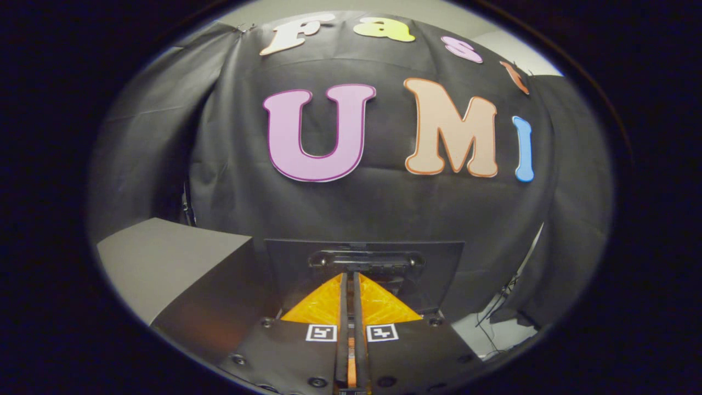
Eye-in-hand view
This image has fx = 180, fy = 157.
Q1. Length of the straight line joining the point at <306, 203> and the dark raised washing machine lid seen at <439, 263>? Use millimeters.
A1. ~367 mm

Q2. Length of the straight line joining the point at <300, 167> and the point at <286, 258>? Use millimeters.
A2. ~274 mm

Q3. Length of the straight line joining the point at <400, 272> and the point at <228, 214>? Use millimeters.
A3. ~548 mm

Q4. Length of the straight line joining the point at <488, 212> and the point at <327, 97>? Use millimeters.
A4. ~602 mm

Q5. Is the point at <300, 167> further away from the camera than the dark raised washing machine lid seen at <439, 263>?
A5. Yes

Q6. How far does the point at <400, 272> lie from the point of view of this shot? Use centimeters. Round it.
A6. ~27 cm

